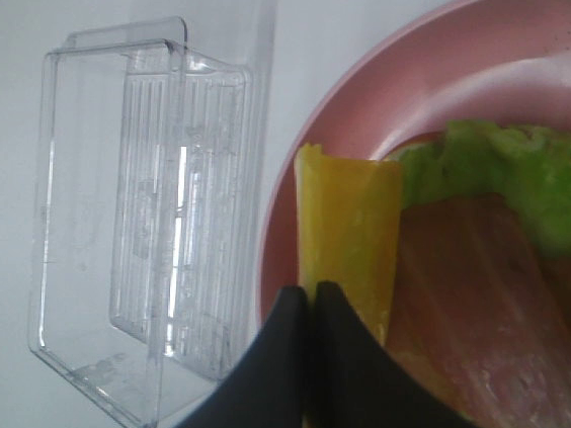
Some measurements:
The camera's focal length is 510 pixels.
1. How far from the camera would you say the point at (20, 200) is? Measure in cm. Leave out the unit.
47.5
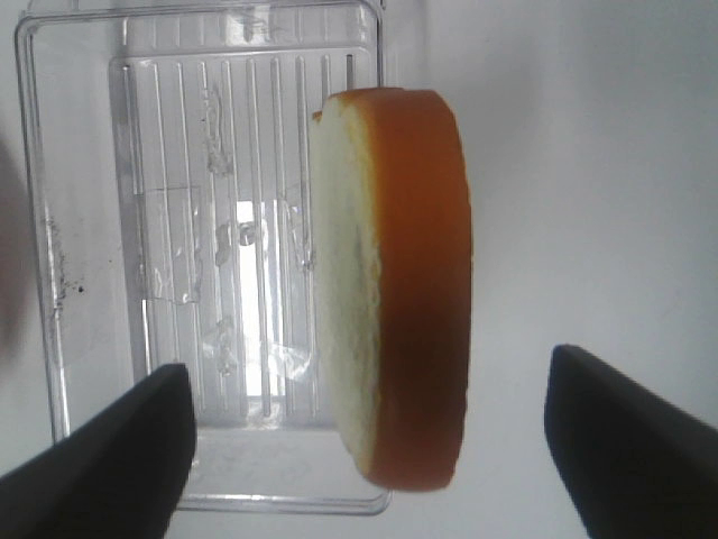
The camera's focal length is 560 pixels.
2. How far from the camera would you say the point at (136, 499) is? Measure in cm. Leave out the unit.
9.3
